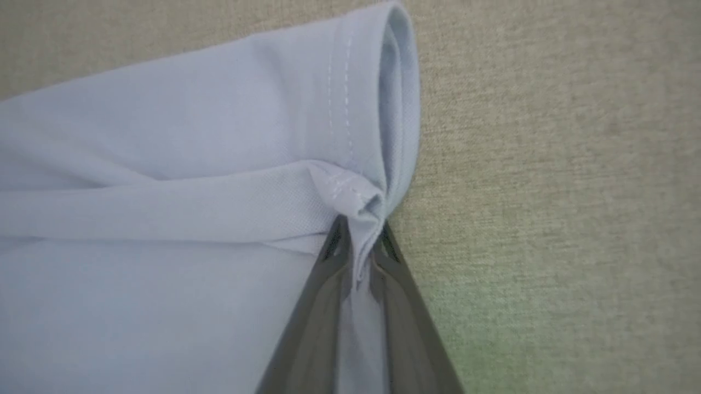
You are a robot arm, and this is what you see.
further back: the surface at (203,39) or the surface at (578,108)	the surface at (203,39)
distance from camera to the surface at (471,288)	9cm
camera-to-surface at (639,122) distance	8cm
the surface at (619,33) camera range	9cm
